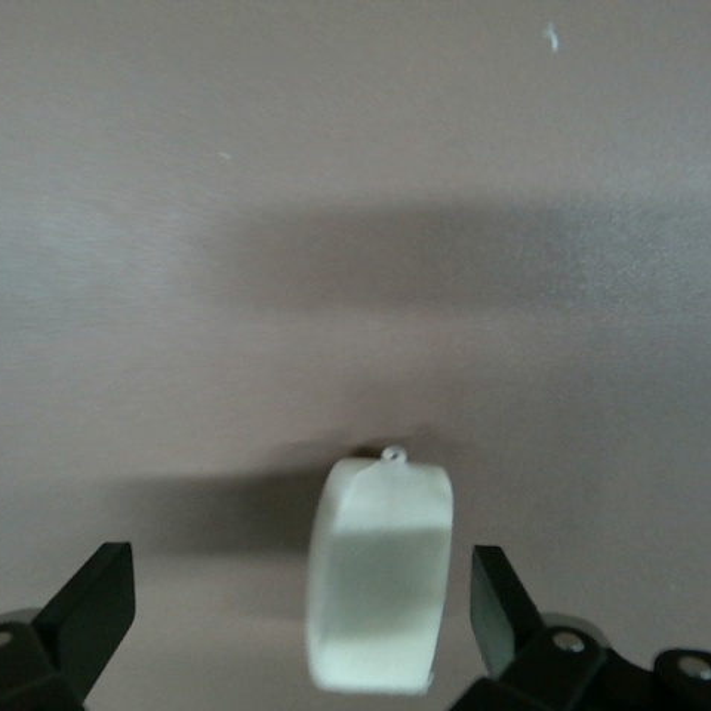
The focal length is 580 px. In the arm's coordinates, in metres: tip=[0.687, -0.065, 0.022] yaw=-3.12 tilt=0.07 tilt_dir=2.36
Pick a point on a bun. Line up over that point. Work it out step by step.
Bun: pixel (384, 579)
Going straight down, the gripper lands at: (302, 566)
Error right in the picture ≈ 0.023 m
Error up in the picture ≈ 0.002 m
Picture right, in the arm's axes = (cos(yaw), sin(yaw)) = (cos(-3.12), sin(-3.12)) = (-1.000, -0.022)
Picture up, in the arm's axes = (-sin(yaw), cos(yaw)) = (0.022, -1.000)
Move = error right * picture right + error up * picture up = 0.023 * (-1.000, -0.022) + 0.002 * (0.022, -1.000) = (-0.023, -0.003) m
Goal = tip + move = (0.687, -0.065) + (-0.023, -0.003) = (0.664, -0.068) m
Length of the move = sqrt((-0.023)^2 + (-0.003)^2) = 0.023 m
Lined up to begin with (within 0.02 m)? 0.023 >= 0.02, so no
